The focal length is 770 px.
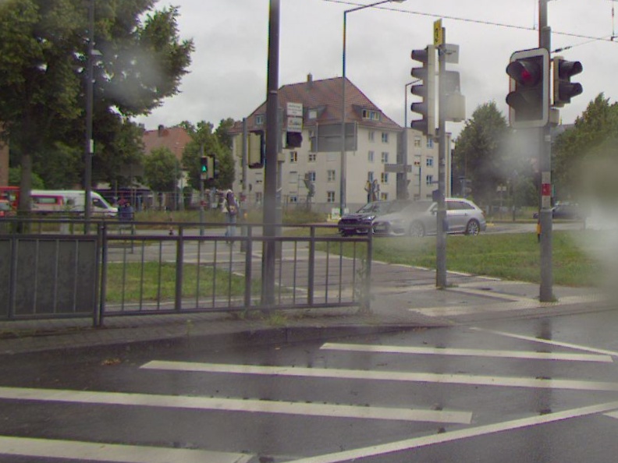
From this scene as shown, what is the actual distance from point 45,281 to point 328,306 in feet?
9.76

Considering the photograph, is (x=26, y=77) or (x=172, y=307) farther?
(x=26, y=77)

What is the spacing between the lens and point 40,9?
2673cm

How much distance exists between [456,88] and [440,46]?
0.71 metres

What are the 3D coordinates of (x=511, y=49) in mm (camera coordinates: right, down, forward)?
(2646, -2277, 9662)

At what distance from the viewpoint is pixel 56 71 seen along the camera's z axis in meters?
28.1

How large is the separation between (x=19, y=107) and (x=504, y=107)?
2355 centimetres

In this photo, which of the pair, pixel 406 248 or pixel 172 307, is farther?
pixel 406 248

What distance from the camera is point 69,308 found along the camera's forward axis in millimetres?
7379

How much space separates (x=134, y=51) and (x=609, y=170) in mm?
57337

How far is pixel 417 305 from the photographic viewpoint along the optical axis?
8.91 meters

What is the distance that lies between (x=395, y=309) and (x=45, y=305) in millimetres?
3583

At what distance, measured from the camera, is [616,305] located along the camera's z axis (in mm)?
9043

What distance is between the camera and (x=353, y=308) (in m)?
8.55

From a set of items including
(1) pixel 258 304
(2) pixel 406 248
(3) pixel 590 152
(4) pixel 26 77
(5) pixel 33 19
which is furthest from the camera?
(3) pixel 590 152

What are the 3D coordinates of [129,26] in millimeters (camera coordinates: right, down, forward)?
(-6833, -7734, 30796)

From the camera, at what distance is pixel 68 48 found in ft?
95.7

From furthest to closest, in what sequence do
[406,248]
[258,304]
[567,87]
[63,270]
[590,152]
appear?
[590,152] → [406,248] → [567,87] → [258,304] → [63,270]

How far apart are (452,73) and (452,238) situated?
1037cm

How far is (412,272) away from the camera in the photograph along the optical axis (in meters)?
13.3

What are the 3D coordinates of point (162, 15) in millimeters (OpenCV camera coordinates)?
(-5555, -8057, 30383)

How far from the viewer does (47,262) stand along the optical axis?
730 centimetres

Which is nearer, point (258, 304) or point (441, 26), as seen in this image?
point (258, 304)
